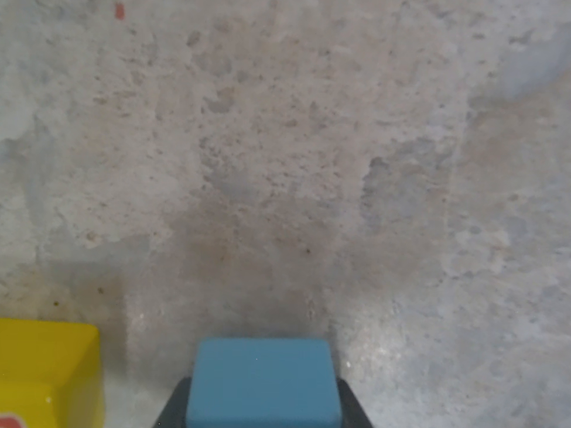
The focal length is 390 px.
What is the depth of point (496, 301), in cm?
8.6
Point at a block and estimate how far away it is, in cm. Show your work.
Location: (264, 401)
Opposite edges: (185, 419), (342, 419)
Apparent span = 342 - 185 = 157 px
Actual span: about 2.8 cm
Distance = focal length * actual span / apparent span = 390 * 2.8 / 157 = 7.0 cm
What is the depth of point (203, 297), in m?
0.09
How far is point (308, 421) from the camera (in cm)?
7.0
